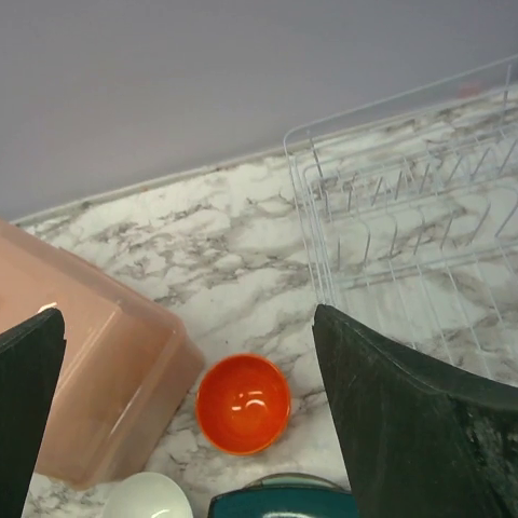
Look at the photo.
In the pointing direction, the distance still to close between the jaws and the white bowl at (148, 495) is 27 mm.
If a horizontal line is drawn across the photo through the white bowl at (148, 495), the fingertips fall above it.
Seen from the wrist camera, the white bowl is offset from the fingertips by 60 mm to the left.
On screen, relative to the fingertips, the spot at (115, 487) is lower.
